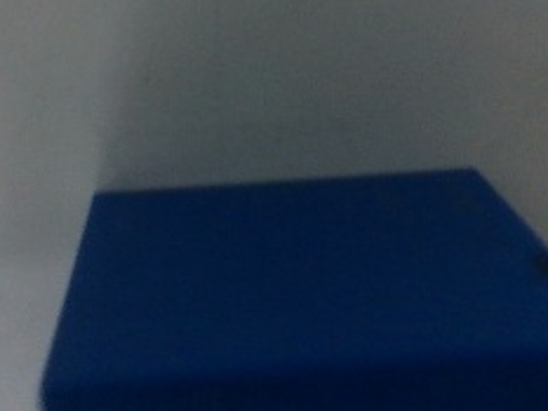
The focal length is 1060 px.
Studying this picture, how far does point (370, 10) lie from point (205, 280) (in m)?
0.043

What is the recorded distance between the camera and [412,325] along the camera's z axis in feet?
0.363

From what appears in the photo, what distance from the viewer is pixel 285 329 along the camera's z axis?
0.109m

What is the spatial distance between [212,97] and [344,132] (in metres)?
0.019

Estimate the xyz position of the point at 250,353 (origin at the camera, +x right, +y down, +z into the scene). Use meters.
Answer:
(-0.002, 0.014, 0.105)

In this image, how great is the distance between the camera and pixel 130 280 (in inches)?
4.75

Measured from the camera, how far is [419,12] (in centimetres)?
13.7

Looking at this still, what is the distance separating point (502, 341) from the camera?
0.358 feet

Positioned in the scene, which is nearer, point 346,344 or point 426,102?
point 346,344

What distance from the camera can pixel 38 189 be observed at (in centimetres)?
13.8

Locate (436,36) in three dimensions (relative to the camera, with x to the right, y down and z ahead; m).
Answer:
(0.021, -0.022, 0.139)

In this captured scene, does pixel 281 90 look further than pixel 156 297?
Yes

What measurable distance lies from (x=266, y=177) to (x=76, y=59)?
0.031 m

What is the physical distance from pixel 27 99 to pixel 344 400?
0.194 feet

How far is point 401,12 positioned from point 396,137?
1.8cm

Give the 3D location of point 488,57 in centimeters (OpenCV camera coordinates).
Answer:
(2.8, -1.9, 14.0)

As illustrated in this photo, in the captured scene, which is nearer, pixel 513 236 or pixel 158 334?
pixel 158 334

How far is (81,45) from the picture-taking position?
13.3cm

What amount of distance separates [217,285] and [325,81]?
0.036m

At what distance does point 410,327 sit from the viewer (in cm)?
11.0

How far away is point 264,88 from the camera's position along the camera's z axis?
0.141 meters
